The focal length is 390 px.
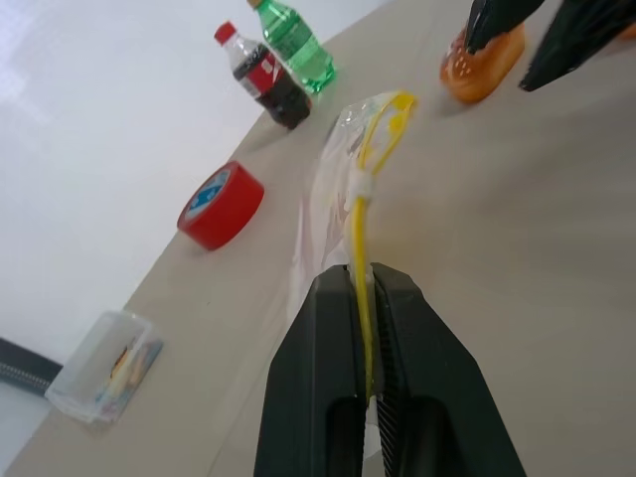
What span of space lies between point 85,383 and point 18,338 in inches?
14.85

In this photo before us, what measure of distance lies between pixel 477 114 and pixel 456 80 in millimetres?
31

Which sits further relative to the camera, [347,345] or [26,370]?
[26,370]

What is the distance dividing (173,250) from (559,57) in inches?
21.91

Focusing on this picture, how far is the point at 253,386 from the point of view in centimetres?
26.4

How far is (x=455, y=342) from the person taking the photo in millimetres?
68

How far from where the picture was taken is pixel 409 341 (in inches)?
2.62

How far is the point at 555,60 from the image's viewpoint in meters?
0.161

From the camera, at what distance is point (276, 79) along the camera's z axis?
0.525 metres

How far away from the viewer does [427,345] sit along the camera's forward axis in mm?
66

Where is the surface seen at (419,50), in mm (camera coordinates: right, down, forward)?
(113, -214, 431)

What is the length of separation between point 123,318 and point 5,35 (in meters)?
0.562

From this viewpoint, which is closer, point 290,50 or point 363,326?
point 363,326

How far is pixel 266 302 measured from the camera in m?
0.322

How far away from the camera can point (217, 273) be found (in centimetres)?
43.4

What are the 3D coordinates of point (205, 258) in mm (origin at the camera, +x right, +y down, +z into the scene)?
(-142, 21, 492)
